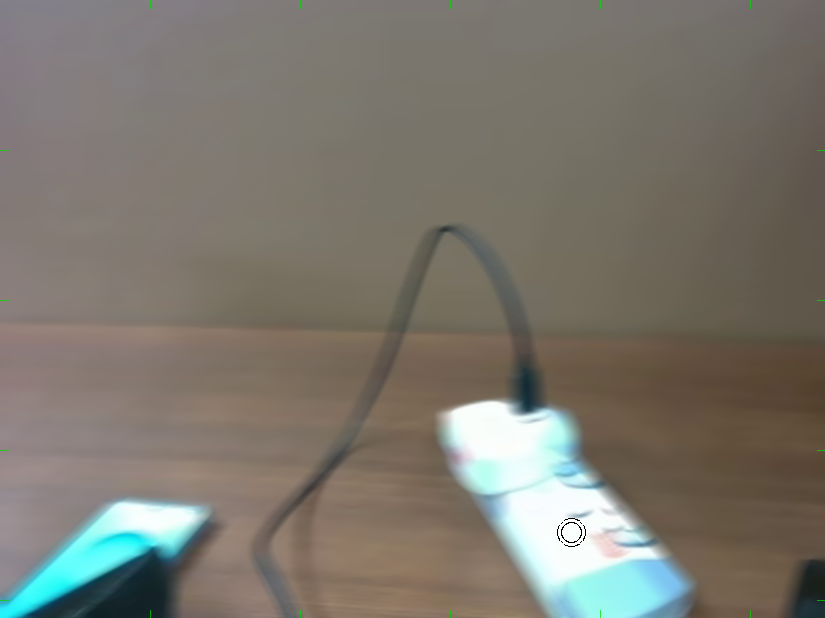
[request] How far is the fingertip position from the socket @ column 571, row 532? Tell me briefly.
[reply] Something like 26.2 centimetres.
